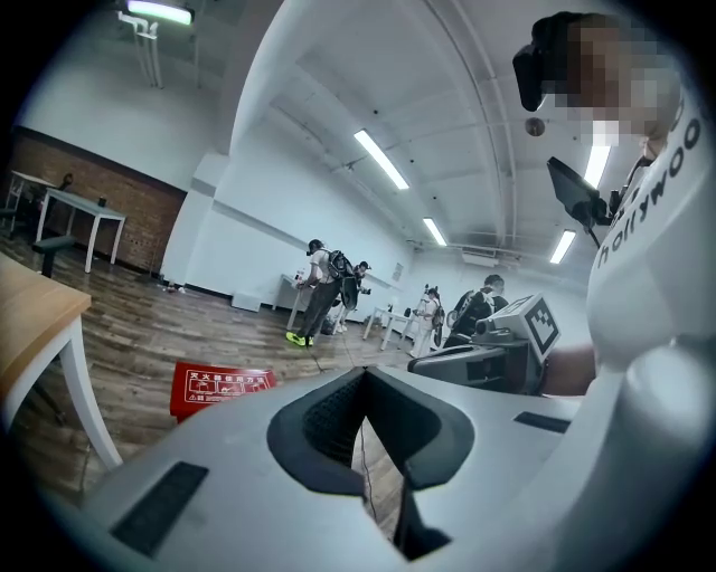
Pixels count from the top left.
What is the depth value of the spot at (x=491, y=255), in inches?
Seen from the camera, the spot at (x=491, y=255) lies at a depth of 145.6 inches.
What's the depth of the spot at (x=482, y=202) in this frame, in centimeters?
The depth of the spot at (x=482, y=202) is 281.1 centimeters.
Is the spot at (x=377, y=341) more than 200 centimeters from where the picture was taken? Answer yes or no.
yes
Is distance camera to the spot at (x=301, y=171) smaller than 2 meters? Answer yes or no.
no
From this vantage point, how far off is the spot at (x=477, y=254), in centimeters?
In this image, the depth of the spot at (x=477, y=254) is roughly 384.5 centimeters.
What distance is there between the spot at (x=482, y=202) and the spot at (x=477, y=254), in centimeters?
Measured in 3D, the distance from the spot at (x=482, y=202) to the spot at (x=477, y=254) is 145.4 centimeters.
